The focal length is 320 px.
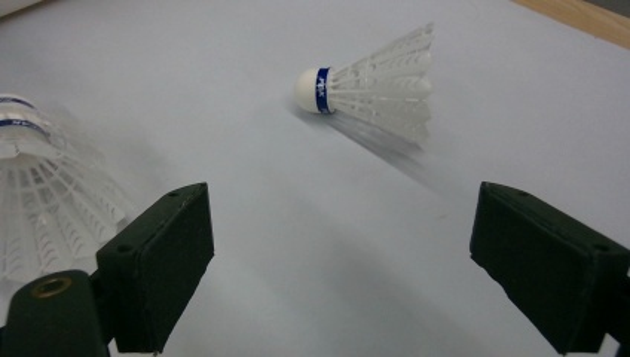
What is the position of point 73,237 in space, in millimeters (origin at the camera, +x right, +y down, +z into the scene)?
(-117, 29, 156)

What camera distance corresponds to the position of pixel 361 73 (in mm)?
171

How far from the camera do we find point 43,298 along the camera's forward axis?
0.06 metres

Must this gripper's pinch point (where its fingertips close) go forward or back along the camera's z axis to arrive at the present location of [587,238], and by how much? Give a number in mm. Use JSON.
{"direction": "back", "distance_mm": 47}

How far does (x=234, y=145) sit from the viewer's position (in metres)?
0.19

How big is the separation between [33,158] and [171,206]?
6.08 inches

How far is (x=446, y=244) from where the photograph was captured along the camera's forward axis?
16.0cm

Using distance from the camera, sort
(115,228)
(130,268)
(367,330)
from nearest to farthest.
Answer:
(130,268) < (367,330) < (115,228)

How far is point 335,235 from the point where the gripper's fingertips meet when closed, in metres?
0.05

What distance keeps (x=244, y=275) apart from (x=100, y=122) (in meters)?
0.13

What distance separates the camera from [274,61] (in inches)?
8.96

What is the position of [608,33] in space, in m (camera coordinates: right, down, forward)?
(0.244, -0.120, 0.267)

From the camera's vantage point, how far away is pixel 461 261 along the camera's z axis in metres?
0.16

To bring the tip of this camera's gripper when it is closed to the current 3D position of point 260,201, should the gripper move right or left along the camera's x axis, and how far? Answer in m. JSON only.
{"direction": "left", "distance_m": 0.037}

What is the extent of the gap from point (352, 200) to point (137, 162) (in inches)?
4.78

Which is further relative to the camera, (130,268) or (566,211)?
(566,211)

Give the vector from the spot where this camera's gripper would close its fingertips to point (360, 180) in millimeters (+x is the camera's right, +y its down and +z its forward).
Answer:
(16, -5, 66)

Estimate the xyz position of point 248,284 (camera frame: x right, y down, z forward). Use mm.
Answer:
(-30, 49, 147)

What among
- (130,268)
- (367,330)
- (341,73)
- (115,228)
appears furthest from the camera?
(341,73)

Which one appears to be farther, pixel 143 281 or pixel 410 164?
pixel 410 164

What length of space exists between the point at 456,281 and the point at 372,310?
43 millimetres

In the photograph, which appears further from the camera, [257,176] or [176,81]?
[176,81]

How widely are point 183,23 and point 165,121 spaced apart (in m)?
0.10

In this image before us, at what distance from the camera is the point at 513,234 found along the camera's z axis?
0.265 ft

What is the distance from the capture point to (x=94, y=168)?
0.18 meters

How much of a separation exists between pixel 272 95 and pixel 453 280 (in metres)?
0.15

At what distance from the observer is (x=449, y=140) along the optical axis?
0.20 meters
